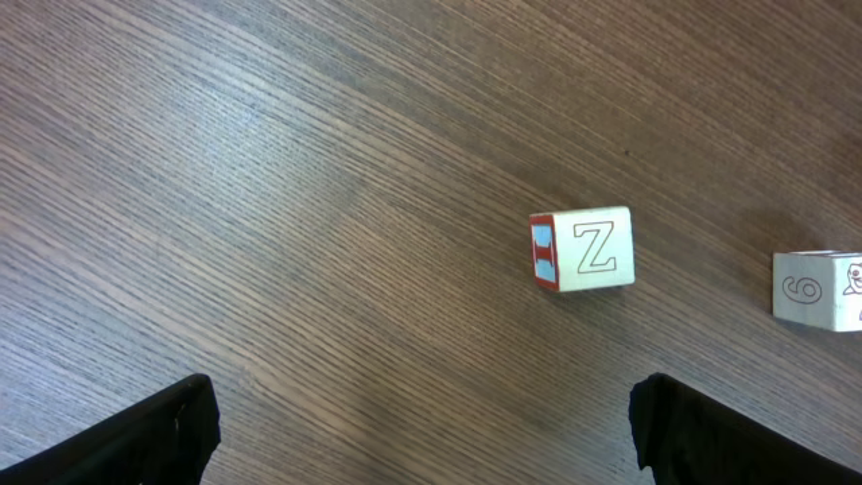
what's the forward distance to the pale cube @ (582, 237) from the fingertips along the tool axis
About 7.7cm.
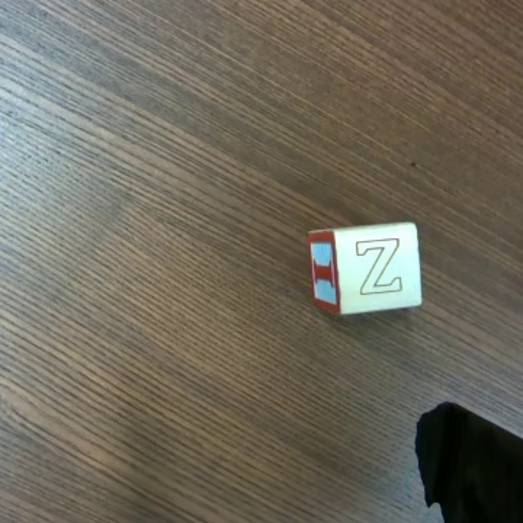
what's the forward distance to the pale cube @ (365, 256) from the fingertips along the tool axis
About 7.7cm.
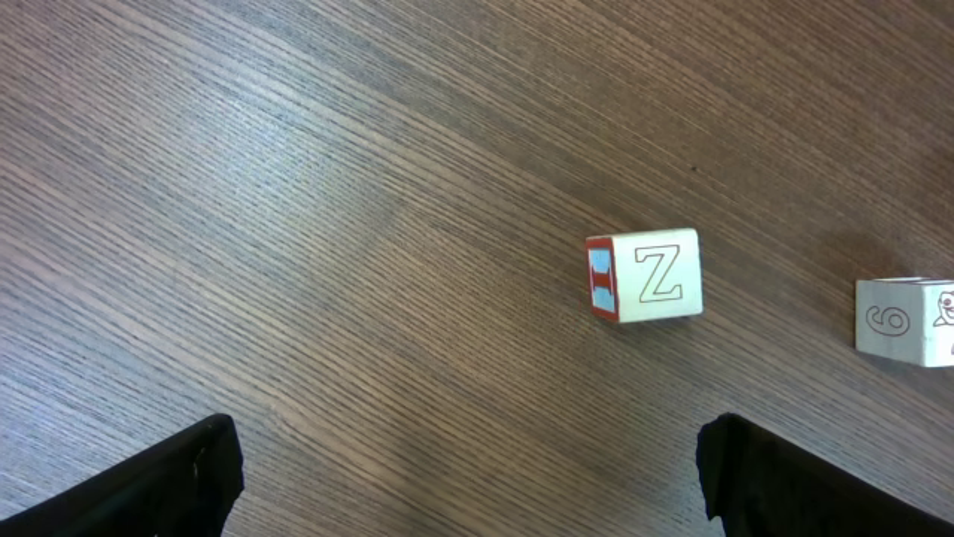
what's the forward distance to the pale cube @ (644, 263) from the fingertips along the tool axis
About 7.7cm.
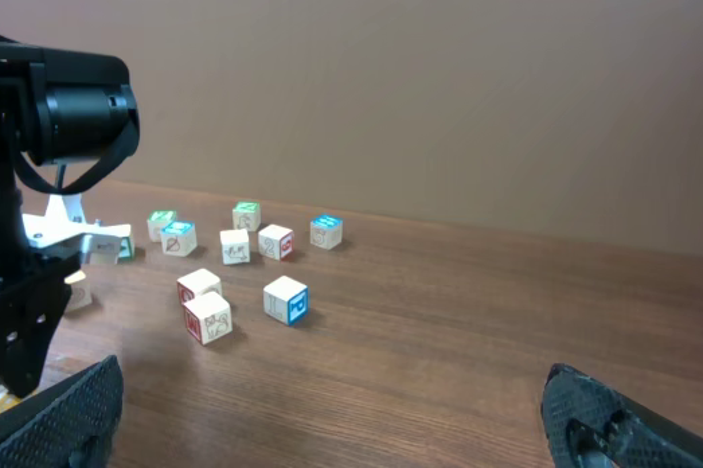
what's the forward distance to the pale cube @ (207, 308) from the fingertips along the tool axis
About 23.6cm.
